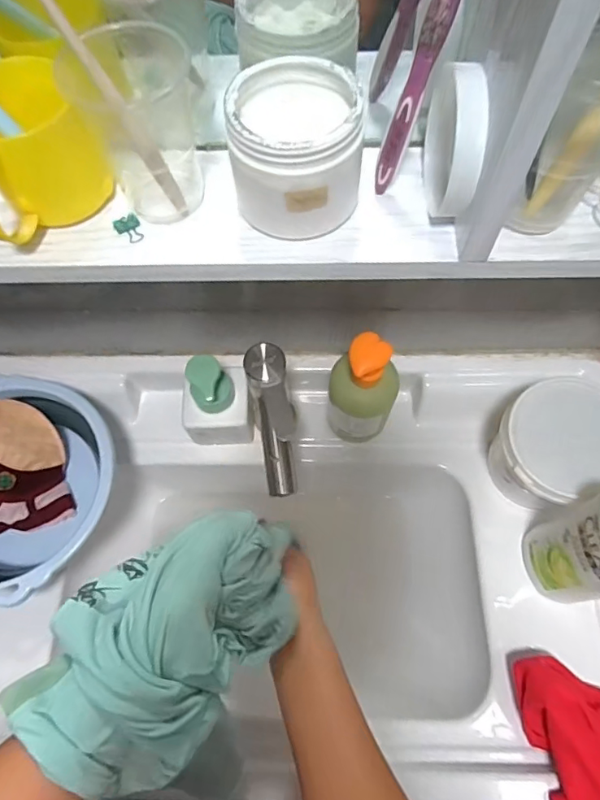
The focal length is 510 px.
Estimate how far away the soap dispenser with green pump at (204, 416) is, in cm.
58.0
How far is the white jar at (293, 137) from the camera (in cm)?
30.3
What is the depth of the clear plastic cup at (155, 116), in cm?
30.7
